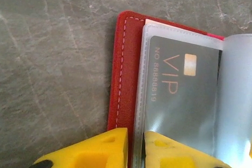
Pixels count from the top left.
- how far do the fingers have to go forward to get to the card holder @ (123, 76)
Answer in inches.
- 0.6 inches
- how to center the jaws on the card holder @ (123, 76)? left or right, up or down, how much
Answer in inches.
- 0.2 inches to the left / 1.0 inches up
- Where do I need to move, side to side and up and down, to be pointing at the credit card @ (177, 92)? Answer in inches.
- 0.8 inches to the right / 0.5 inches up
- Please estimate how far the credit card @ (177, 92) lies ahead of the gripper tips along its pointing axis. Answer in inches.
- 0.8 inches
